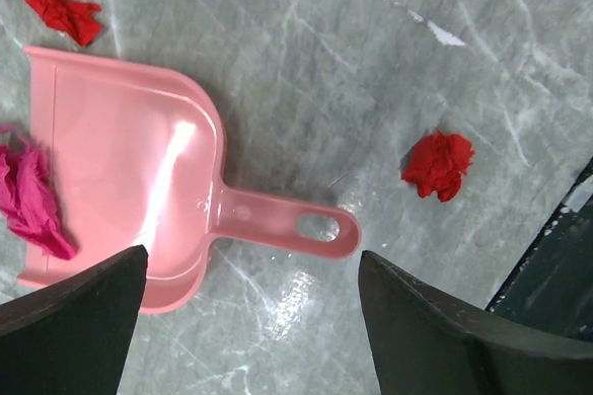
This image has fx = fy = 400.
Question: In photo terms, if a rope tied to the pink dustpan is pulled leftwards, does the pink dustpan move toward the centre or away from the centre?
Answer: away from the centre

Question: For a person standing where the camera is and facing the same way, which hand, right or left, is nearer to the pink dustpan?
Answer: left

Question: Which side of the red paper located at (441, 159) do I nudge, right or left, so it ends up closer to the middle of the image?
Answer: right

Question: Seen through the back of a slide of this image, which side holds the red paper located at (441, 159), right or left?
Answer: left

